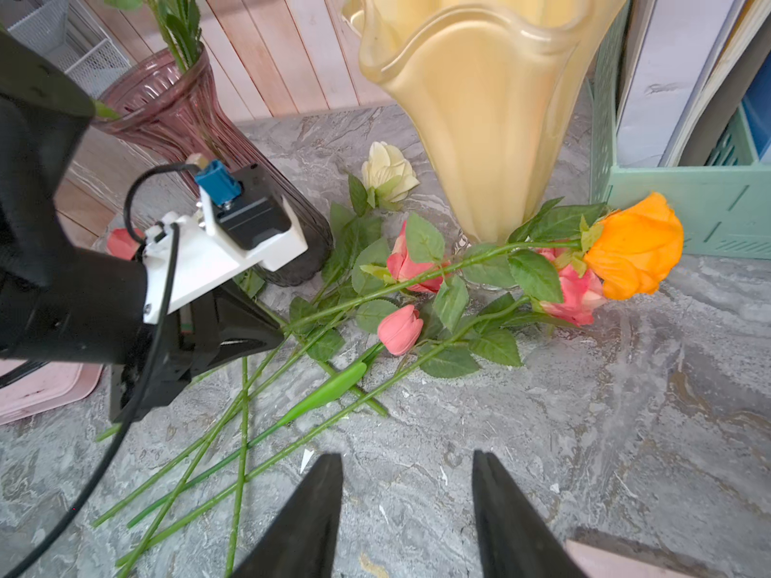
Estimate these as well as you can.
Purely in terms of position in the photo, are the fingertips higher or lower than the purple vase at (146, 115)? lower
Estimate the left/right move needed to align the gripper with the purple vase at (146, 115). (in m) left by 0.185 meters
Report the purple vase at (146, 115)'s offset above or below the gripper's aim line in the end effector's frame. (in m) up by 0.086 meters
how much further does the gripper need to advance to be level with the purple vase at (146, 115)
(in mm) 186 millimeters
